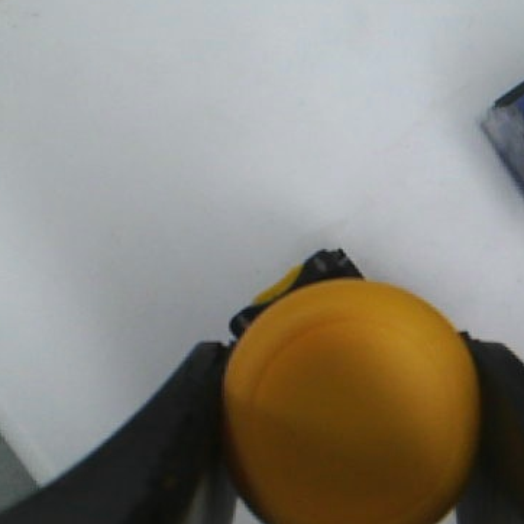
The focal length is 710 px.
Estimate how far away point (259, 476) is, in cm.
10.2
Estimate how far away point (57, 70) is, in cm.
17.5
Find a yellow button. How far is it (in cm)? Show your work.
Location: (351, 382)
Endpoints: (225, 416), (478, 416)
Size in pixels = 478 - 225 = 253 px
Physical size ≈ 3.7 cm
Distance from the camera = focal length × physical size / size in pixels = 710 × 3.7 / 253 = 10.4 cm
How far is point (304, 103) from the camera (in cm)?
17.7
